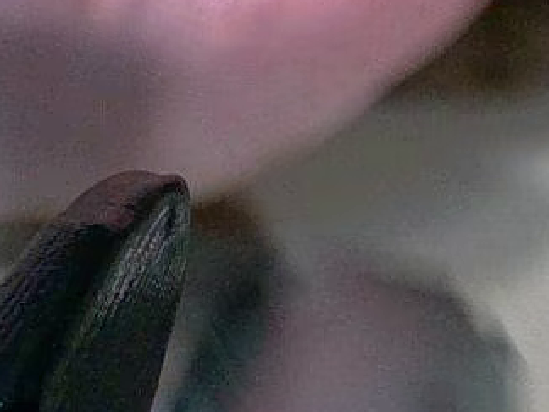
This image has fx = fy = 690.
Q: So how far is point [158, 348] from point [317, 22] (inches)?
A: 4.6 in
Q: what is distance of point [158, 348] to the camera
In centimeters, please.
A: 9.7 cm
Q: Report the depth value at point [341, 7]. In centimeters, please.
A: 18.8 cm
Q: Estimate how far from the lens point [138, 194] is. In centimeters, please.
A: 9.2 cm
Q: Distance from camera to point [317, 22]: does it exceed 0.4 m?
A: No
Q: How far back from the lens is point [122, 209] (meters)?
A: 0.086 m
